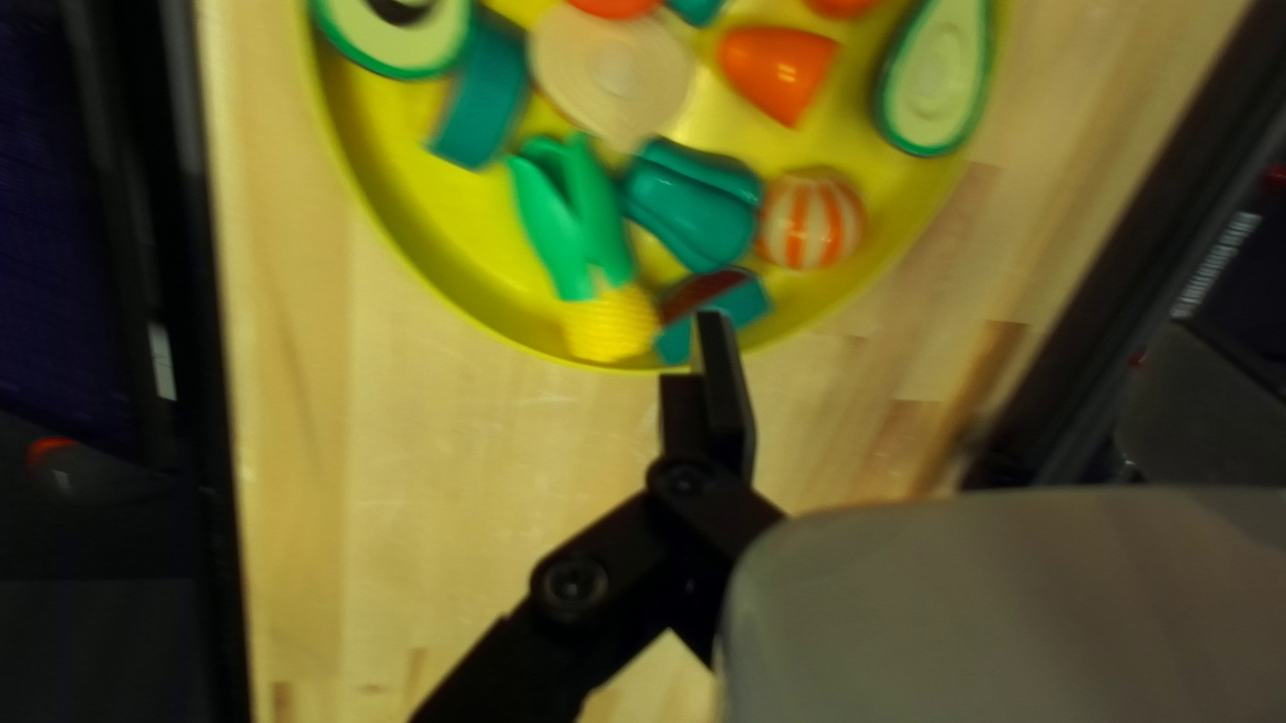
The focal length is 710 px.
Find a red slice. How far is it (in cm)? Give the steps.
Pixel: (774, 59)
Opposite edges: (725, 36), (819, 88)
Size in the image = sqrt((819 - 725)^2 + (88 - 36)^2) = 107 px
Real size: about 3.9 cm
Distance = focal length * real size / size in the image = 710 * 3.9 / 107 = 25.9 cm
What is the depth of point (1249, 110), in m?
0.30
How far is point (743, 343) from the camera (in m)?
0.32
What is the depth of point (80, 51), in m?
0.20
